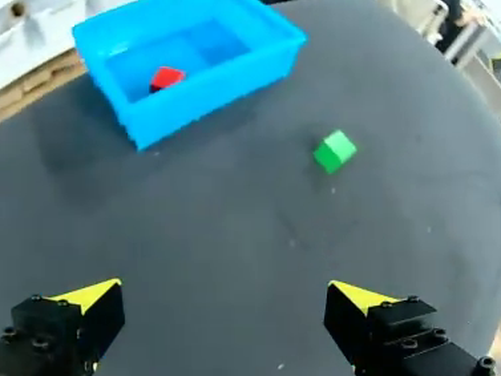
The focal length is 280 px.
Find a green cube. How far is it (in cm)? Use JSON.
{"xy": [332, 153], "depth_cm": 27.8}
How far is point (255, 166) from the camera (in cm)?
28.6
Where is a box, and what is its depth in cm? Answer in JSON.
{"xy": [188, 96], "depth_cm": 25.5}
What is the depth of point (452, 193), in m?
0.317
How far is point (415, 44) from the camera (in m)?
0.492
